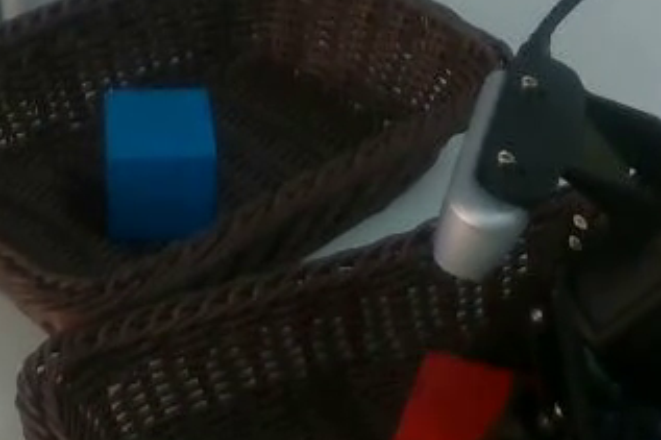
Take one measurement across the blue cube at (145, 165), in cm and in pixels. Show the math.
Physical size ≈ 4.9 cm
Edge pixels: (105, 165), (215, 165)
Size in pixels = 215 − 105 = 110 px
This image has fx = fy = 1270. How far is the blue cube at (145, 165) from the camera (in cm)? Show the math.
Depth = focal length × physical size / size in pixels = 1270 × 4.9 / 110 = 56.6 cm
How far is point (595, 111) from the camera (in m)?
0.405
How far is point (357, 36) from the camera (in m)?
0.683
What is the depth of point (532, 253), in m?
0.563
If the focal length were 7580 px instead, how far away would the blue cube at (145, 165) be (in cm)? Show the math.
Depth = focal length × physical size / size in pixels = 7580 × 4.9 / 110 = 337.7 cm
